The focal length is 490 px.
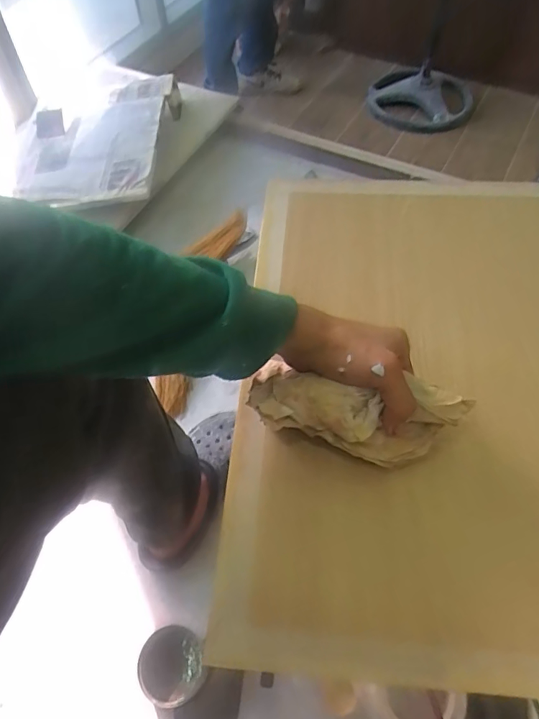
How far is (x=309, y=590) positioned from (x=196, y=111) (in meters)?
1.283

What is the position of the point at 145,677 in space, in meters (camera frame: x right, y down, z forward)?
(-0.151, 0.388, 0.593)

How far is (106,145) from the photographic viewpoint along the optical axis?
1142mm

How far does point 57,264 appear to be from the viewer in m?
0.284

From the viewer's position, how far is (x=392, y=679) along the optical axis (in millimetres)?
322

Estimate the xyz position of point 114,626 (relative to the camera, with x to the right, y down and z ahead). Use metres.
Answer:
(-0.205, 0.353, 0.644)

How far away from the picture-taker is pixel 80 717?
1.981ft

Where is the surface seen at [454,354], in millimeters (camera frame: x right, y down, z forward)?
(169, -5, 447)

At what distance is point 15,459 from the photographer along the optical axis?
0.353 m

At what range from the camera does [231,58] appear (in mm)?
2086

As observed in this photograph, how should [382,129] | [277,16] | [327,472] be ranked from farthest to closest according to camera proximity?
[277,16]
[382,129]
[327,472]

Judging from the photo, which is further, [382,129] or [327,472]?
[382,129]

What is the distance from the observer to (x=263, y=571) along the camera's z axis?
0.365m

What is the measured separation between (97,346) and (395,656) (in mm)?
285

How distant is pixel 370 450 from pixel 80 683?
52.4 centimetres

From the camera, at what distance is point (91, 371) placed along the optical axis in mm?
326

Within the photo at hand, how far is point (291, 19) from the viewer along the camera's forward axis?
226.7 cm

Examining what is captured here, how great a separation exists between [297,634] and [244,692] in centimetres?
36.8

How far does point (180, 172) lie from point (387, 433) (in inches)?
41.01

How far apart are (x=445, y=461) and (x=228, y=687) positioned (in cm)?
45.5

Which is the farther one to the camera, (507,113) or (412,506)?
(507,113)

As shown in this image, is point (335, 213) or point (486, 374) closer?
point (486, 374)

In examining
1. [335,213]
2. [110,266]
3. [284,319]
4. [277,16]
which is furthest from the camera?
[277,16]
